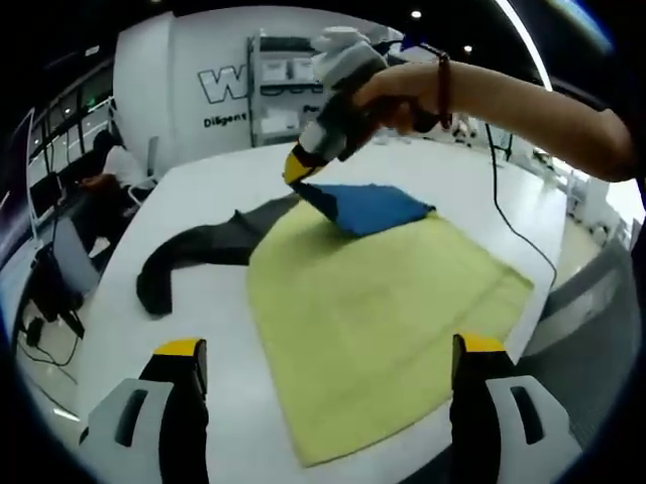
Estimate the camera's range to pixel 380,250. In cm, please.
Looks like 29 cm.

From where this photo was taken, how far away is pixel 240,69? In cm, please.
It's about 176 cm away.

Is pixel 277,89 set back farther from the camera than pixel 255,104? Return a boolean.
True

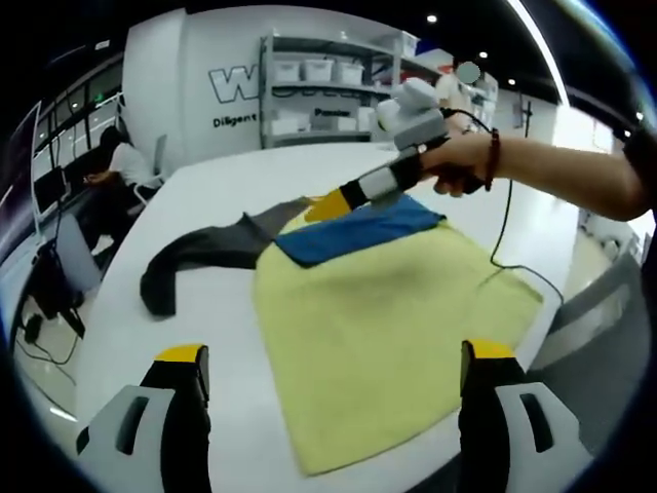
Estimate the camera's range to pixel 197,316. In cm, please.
Looks like 20 cm.

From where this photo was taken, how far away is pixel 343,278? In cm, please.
It's about 26 cm away.

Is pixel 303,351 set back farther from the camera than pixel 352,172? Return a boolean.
False

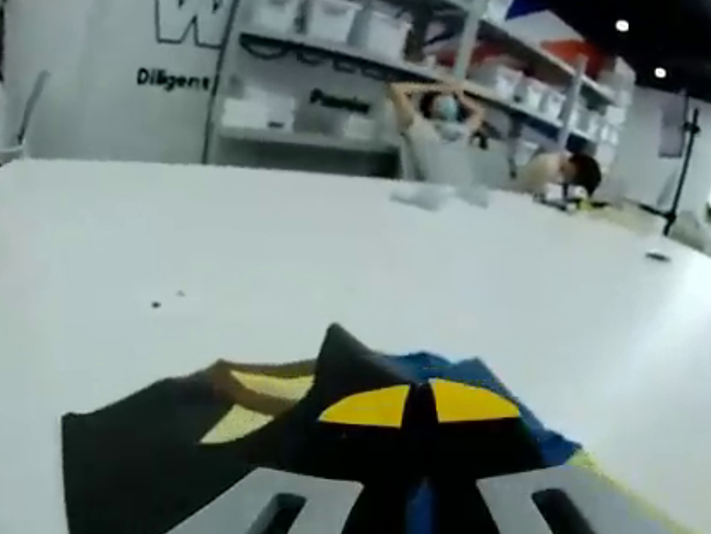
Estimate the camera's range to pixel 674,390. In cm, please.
Looks like 30 cm.

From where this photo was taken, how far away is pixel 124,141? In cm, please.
It's about 196 cm away.

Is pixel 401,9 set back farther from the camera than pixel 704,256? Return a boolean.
True

